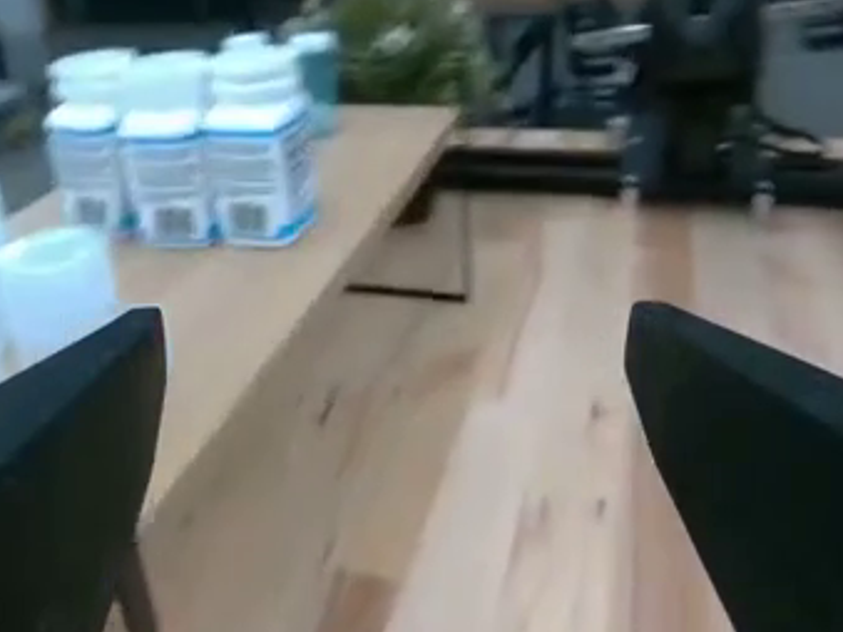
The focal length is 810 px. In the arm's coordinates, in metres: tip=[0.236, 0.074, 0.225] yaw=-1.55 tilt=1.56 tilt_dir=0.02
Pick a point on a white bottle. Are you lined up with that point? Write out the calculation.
White bottle: pixel (254, 128)
Where the gripper would land, going straight down: below the picture
Offset right in the picture ~ -0.041 m
Offset up in the picture ~ 0.236 m
Picture right, in the arm's axes = (cos(yaw), sin(yaw)) = (cos(-1.55), sin(-1.55)) = (0.021, -1.000)
Picture up, in the arm's axes = (-sin(yaw), cos(yaw)) = (1.000, 0.021)
Move = offset right * picture right + offset up * picture up = -0.041 * (0.021, -1.000) + 0.236 * (1.000, 0.021) = (0.235, 0.046) m
Target = tip + move = (0.236, 0.074) + (0.235, 0.046) = (0.471, 0.120) m
Length of the move = sqrt(0.235**2 + 0.046**2) = 0.239 m
Lined up (within 0.02 m)? 0.239 >= 0.02, so no
